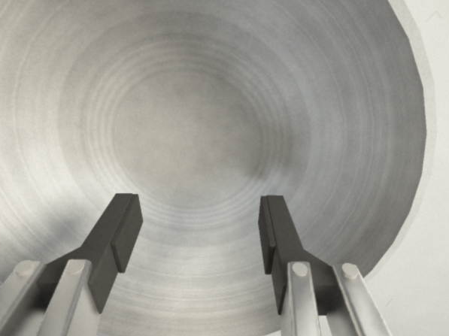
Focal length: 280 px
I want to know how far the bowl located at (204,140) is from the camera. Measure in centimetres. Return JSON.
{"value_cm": 13.8}
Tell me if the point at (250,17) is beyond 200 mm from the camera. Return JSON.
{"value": false}
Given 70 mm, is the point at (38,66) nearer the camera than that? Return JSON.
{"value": false}
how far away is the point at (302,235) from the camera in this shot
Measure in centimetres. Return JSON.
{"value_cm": 14.1}
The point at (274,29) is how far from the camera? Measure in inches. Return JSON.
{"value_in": 4.1}
